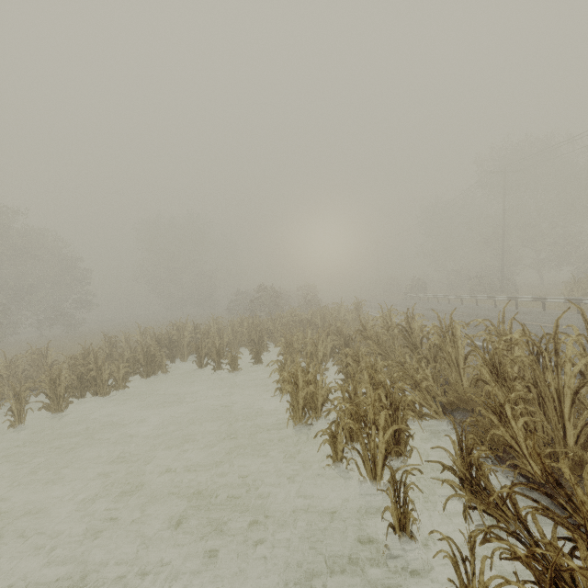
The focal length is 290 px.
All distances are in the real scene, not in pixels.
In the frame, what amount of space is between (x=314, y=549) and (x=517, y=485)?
282 cm

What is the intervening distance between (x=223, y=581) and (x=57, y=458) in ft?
19.8

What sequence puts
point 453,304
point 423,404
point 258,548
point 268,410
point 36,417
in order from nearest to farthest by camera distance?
point 258,548
point 423,404
point 268,410
point 36,417
point 453,304

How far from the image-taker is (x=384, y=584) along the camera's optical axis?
11.2 feet

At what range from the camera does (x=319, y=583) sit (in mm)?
3510

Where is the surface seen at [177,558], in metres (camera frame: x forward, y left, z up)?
(4.06, 1.60, -3.65)

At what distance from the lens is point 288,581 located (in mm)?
3580

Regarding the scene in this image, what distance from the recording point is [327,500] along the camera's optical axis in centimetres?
487

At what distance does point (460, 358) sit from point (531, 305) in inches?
705

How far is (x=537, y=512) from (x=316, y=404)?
4.37 m

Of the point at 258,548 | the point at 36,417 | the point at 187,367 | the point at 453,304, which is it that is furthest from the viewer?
the point at 453,304

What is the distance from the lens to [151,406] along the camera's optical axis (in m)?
9.95

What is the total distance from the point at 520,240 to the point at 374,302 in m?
16.9

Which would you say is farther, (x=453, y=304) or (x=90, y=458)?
(x=453, y=304)

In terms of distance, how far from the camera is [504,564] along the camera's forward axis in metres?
3.48

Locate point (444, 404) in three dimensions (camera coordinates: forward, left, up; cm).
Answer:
(625, -320, -235)

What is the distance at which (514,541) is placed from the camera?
3.66 meters

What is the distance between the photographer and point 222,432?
25.3 feet

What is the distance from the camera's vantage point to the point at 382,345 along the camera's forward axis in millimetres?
9031

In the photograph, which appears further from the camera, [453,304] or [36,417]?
[453,304]

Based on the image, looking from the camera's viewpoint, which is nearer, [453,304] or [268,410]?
[268,410]
